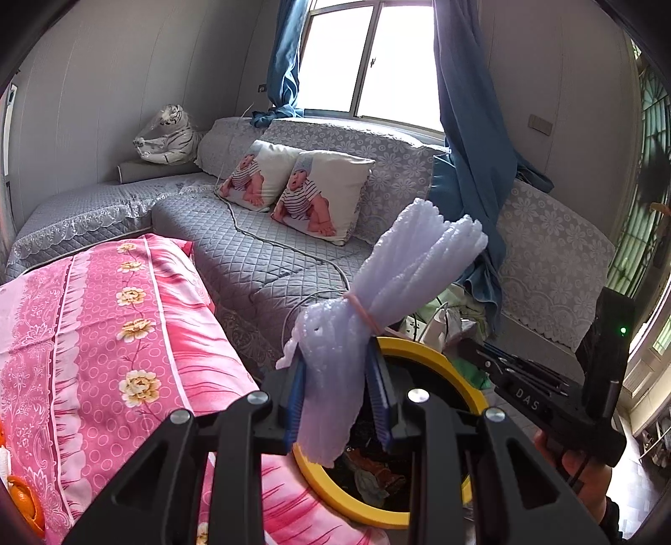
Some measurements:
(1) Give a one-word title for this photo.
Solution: Tidying
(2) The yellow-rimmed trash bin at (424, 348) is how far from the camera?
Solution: 14.8 inches
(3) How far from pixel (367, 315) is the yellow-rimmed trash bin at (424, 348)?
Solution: 11.9 inches
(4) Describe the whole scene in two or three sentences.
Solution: Black gripper jaws hold a bundle of pale, bumpy foam netting tied in the middle, above a dark bin with a yellow rim. Behind it is a grey sofa with a quilted cover and two pillows printed with a baby, below a window with blue curtains. Pink flowered fabric fills the left side, and a hand holds another black gripper device at the right.
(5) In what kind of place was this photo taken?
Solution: It was taken indoors, in what looks like a living room in a home.
